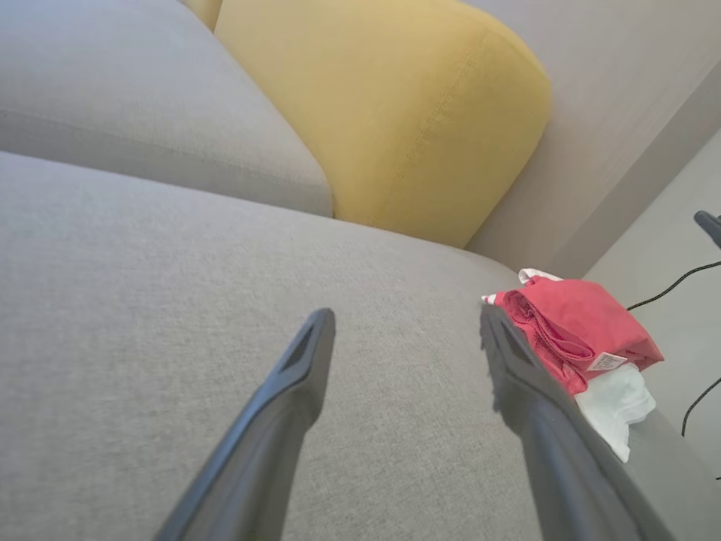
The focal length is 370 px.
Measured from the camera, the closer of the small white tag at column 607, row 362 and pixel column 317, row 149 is the small white tag at column 607, row 362.
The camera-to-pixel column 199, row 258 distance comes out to 0.24 metres.
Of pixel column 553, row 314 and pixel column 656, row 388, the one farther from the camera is pixel column 656, row 388.
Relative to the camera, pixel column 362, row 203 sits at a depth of 0.64 metres.
